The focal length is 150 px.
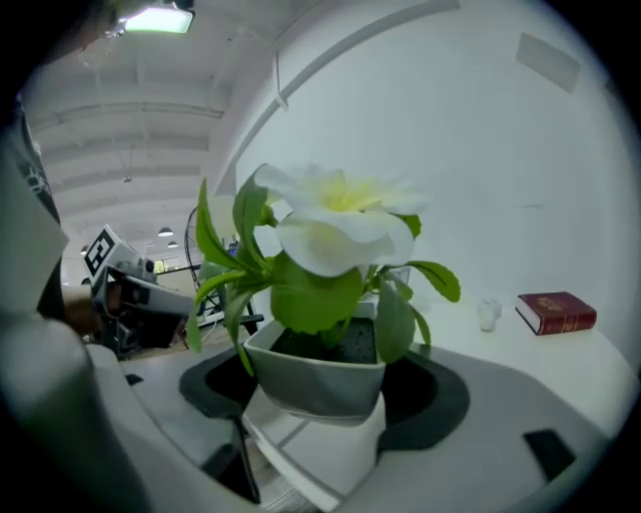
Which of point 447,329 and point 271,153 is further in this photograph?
point 271,153

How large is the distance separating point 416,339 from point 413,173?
520mm

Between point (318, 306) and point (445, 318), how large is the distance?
0.491 m

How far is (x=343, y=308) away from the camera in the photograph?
6.7cm

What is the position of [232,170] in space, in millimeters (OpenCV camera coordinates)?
(-1144, -1157, 1643)

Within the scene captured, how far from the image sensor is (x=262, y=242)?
4.122ft

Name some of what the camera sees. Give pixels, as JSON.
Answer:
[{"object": "grey-rimmed white pot", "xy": [318, 385]}]

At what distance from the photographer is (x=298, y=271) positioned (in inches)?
2.71

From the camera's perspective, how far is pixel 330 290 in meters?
0.068

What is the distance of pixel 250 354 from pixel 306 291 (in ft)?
0.171

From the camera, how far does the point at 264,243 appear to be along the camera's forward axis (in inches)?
48.69

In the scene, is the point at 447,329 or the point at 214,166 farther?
the point at 214,166

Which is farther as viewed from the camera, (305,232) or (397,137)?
(397,137)

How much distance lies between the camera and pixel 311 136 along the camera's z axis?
69.9 cm

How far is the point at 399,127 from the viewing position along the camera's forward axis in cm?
42.2

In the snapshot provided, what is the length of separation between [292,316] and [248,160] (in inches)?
67.00

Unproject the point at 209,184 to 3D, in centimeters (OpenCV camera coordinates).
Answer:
(-210.0, -142.0, 232.1)

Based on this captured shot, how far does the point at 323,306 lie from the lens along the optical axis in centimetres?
6.8
